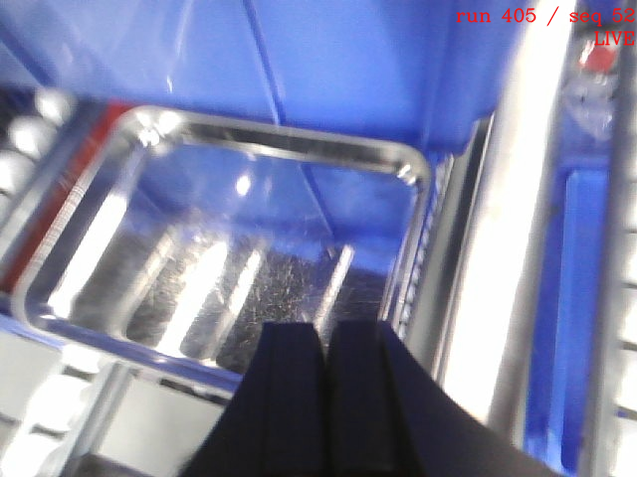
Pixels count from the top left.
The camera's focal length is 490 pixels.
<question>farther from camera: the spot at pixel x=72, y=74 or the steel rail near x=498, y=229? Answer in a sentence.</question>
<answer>The spot at pixel x=72, y=74 is deeper.</answer>
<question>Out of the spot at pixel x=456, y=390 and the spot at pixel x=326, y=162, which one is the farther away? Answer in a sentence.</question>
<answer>That would be the spot at pixel x=326, y=162.</answer>
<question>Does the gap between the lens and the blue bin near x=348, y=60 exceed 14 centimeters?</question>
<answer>Yes</answer>
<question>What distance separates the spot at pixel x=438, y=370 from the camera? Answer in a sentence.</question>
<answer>The depth is 24.8 centimeters.</answer>
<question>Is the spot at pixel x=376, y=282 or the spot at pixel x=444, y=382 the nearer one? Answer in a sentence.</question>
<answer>The spot at pixel x=444, y=382 is nearer the lens.</answer>
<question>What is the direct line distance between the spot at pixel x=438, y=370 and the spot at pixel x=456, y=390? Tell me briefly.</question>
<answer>About 1.2 centimeters, straight-line.</answer>
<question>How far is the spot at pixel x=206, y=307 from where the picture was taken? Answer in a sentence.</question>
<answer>I'd estimate 30.9 centimeters.</answer>
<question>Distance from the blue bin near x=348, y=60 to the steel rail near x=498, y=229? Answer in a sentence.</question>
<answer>My estimate is 12.5 centimeters.</answer>
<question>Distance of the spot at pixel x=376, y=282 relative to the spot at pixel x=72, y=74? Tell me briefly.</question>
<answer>roughly 27.2 centimeters</answer>
